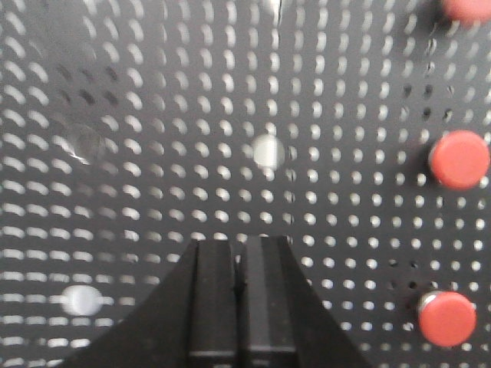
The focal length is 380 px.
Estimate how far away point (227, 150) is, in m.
0.252
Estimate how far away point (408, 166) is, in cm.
26.0
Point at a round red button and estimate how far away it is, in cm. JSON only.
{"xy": [459, 156], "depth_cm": 24.0}
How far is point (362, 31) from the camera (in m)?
0.249
